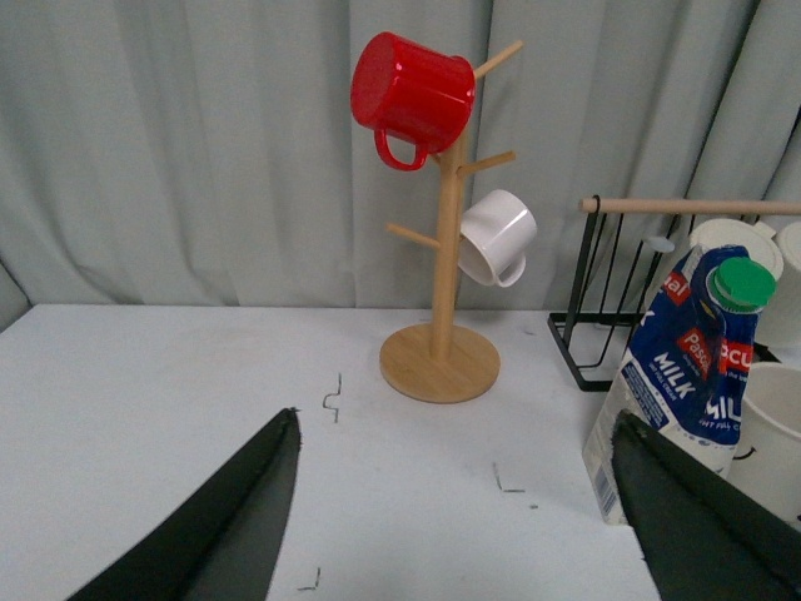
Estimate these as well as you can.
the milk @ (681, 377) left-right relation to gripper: right
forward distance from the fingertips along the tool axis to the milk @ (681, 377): 19 centimeters
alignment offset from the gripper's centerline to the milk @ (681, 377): 18 centimeters to the right, then 14 centimeters down
